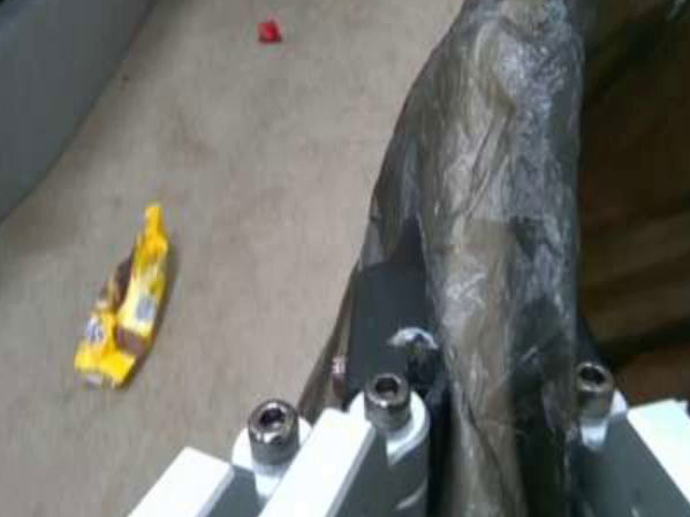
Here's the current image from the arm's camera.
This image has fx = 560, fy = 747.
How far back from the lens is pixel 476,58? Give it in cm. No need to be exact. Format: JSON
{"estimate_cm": 12}

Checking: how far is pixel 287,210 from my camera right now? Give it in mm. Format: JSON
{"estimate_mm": 777}

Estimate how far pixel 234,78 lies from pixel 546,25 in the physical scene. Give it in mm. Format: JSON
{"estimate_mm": 951}

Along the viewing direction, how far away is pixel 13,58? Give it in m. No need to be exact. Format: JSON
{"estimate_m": 0.79}

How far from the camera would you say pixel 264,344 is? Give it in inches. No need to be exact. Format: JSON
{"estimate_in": 25}

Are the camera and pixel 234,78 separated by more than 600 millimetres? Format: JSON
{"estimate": true}

